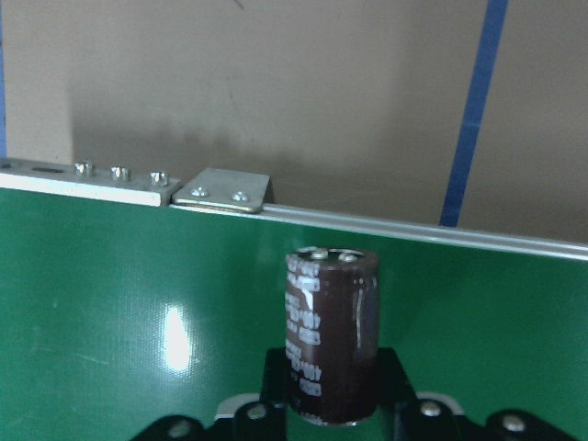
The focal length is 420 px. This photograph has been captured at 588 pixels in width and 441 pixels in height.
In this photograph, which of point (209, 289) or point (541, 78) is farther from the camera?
point (541, 78)

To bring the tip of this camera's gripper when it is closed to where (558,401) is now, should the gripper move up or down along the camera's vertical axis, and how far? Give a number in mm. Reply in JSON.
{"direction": "down", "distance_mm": 22}

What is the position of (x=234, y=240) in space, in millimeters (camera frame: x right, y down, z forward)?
(-25, 8, 165)

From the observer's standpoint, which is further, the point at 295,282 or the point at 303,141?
the point at 303,141

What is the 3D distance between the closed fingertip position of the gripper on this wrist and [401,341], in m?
0.037

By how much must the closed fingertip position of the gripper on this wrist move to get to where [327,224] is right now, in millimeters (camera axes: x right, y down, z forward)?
(0, -57, 4)

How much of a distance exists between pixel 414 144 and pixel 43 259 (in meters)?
0.180

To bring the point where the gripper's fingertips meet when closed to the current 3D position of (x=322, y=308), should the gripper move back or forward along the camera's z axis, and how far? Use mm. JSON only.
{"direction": "back", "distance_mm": 31}

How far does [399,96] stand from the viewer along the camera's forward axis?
21.8 cm

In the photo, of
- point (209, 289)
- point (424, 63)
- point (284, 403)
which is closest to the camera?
point (284, 403)

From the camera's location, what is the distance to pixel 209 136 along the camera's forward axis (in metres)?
0.222

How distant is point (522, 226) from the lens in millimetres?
236

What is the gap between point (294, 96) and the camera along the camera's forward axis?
218 mm

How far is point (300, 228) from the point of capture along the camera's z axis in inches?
6.47

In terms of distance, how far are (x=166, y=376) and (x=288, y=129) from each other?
0.131 meters

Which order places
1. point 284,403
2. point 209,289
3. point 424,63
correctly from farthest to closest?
1. point 424,63
2. point 209,289
3. point 284,403

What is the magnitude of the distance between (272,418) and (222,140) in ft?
0.493

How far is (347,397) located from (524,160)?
0.545 ft

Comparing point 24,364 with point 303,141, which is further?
point 303,141

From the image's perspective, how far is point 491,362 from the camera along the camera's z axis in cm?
18.2

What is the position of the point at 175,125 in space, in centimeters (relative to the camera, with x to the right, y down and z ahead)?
(-6.3, -4.9, 22.1)

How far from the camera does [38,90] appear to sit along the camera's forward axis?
0.216m

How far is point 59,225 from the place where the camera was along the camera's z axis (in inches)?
6.38

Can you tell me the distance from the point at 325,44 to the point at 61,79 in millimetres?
135

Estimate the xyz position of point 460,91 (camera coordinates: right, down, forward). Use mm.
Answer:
(83, -66, 218)

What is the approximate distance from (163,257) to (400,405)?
10.1 cm

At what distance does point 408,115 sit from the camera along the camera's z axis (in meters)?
0.221
